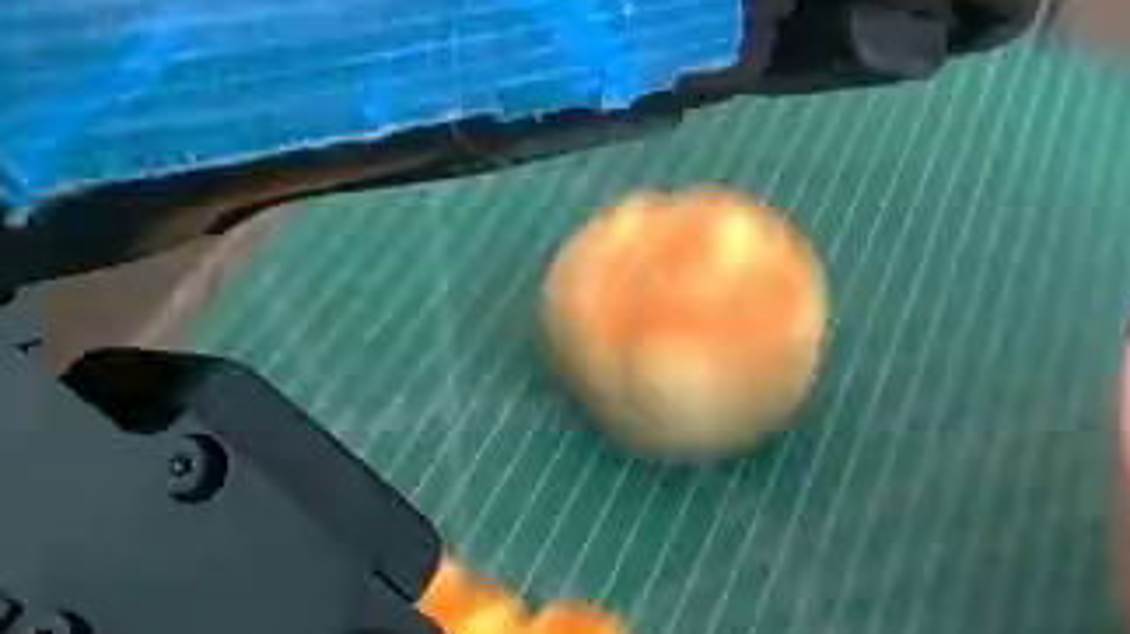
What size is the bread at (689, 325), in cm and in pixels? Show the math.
Physical size ≈ 7.8 cm
Endpoints: (544, 325), (827, 325)
Size in pixels = 827 − 544 = 283 px
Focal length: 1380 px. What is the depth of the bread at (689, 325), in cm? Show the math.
Depth = focal length × physical size ÷ size in pixels = 1380 × 7.8 ÷ 283 = 38.0 cm
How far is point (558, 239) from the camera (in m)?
0.434
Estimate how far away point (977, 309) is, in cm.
43.6
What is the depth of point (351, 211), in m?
0.432
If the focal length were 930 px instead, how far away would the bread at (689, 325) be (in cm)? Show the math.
Depth = focal length × physical size ÷ size in pixels = 930 × 7.8 ÷ 283 = 25.6 cm
